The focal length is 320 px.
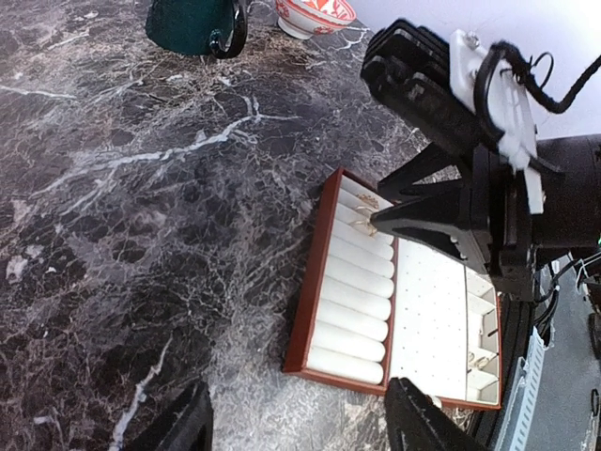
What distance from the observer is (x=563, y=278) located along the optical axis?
474 millimetres

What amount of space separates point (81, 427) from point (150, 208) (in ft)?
0.44

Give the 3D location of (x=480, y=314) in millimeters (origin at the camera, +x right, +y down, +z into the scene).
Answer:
(179, 83, 263)

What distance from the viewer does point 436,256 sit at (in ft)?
0.84

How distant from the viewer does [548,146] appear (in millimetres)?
123

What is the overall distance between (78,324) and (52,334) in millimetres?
17

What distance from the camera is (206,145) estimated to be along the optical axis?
0.23 m

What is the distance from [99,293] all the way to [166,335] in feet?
0.14

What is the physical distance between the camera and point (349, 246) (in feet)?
0.71

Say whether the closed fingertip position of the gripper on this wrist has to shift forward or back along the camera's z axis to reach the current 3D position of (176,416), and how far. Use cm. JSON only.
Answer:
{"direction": "back", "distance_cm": 2.5}

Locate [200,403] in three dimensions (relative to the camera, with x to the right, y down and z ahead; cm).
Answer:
(-2.6, 4.9, 7.9)

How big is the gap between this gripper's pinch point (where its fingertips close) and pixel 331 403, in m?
0.11

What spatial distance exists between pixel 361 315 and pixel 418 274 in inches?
2.75

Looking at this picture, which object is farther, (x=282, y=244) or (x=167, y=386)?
(x=282, y=244)

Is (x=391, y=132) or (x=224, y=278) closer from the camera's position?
(x=224, y=278)

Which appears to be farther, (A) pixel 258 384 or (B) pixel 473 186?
(A) pixel 258 384

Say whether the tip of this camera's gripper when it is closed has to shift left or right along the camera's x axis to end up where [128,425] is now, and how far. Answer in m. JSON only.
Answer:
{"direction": "left", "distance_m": 0.086}

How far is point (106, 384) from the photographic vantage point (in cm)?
13.3

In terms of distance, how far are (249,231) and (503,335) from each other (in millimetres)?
311

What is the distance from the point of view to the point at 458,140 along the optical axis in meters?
0.11

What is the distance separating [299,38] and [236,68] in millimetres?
135

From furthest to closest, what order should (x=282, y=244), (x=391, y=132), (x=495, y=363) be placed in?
(x=391, y=132), (x=495, y=363), (x=282, y=244)

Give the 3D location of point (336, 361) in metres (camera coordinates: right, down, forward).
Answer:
(0.026, 0.078, 0.175)

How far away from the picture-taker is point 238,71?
28.0 centimetres

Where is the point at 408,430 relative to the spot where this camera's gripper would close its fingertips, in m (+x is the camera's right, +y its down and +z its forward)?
(0.025, -0.006, -0.030)

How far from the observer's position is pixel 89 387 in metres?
0.13

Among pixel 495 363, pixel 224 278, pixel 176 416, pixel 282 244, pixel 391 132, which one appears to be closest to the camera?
pixel 176 416
